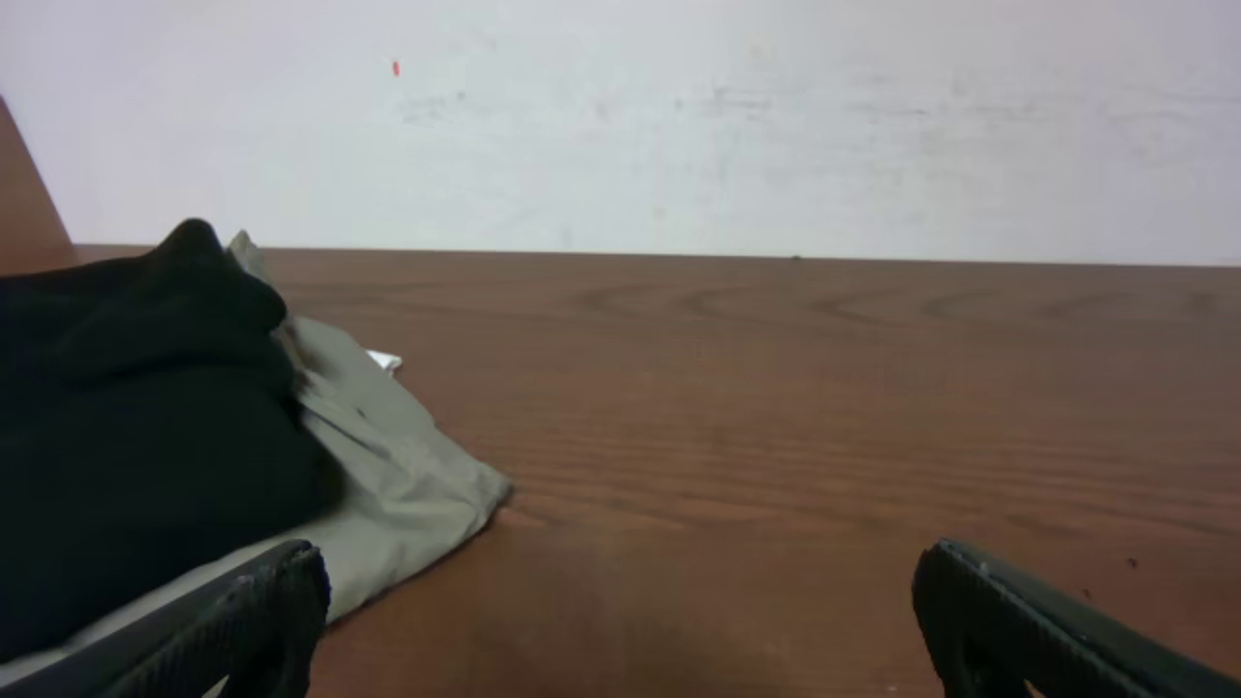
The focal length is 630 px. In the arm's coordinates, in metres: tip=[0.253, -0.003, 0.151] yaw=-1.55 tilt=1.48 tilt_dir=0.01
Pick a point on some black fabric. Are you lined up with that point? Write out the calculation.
Black fabric: at (165, 466)
Where the gripper would land if lowered vertically: below the image
Offset right in the image ≈ -0.173 m
Offset up in the image ≈ 0.119 m
Image right, in the arm's axes = (cos(yaw), sin(yaw)) = (cos(-1.55), sin(-1.55)) = (0.021, -1.000)
Image up, in the arm's axes = (-sin(yaw), cos(yaw)) = (1.000, 0.021)
Move = offset right * image right + offset up * image up = -0.173 * (0.021, -1.000) + 0.119 * (1.000, 0.021) = (0.115, 0.175) m
New position = tip + move = (0.253, -0.003) + (0.115, 0.175) = (0.368, 0.172) m
Length of the move = sqrt(0.115^2 + 0.175^2) = 0.209 m
Lined up (within 0.02 m)? 0.209 >= 0.02, so no
